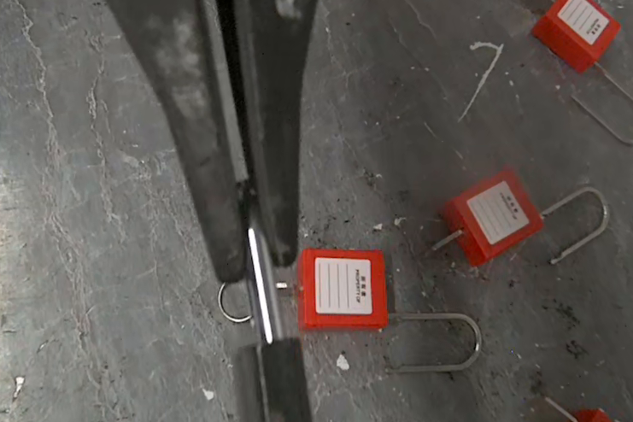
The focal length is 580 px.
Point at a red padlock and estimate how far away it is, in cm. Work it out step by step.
Location: (576, 27)
Edge pixels: (551, 7), (604, 52)
Span in the image = √((604 - 551)² + (52 - 7)²) = 70 px
True span ≈ 4.5 cm
Depth = focal length · true span / span in the image = 580 · 4.5 / 70 = 37.3 cm
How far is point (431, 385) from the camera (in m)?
0.316
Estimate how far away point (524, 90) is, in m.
0.392
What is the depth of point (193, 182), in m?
0.100
